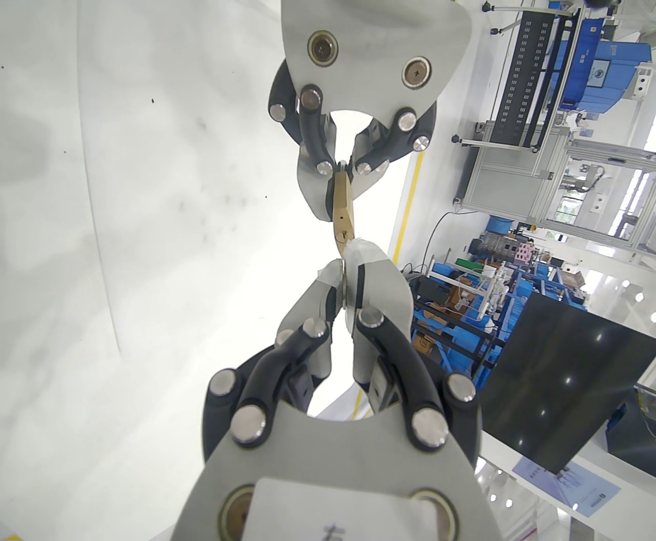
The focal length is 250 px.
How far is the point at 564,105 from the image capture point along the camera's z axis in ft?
5.753

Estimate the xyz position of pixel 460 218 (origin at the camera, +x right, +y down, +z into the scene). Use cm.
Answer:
(195.4, -58.2, 362.0)

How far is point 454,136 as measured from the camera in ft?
7.605

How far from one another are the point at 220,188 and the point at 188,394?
0.237m

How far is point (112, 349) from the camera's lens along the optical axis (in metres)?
0.195

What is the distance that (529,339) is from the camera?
70.78 inches

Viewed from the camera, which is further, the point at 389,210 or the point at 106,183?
the point at 389,210

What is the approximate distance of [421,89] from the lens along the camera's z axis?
0.333 ft

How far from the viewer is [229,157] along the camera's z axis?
21.1 centimetres

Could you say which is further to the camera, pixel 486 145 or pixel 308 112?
pixel 486 145

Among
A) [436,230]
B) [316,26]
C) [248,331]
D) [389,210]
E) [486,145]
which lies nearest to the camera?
[316,26]

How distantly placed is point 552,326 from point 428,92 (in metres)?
2.309

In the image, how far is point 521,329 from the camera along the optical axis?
1816mm

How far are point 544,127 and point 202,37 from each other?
2.694 meters

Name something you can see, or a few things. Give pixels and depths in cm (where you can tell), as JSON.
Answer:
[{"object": "lock", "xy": [343, 207], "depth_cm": 13.9}, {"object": "key", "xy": [344, 284]}]

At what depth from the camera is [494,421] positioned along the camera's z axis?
206.3cm

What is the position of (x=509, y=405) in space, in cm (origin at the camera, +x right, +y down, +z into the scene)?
(152.6, 126.3, 196.2)

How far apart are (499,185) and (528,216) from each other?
0.458m
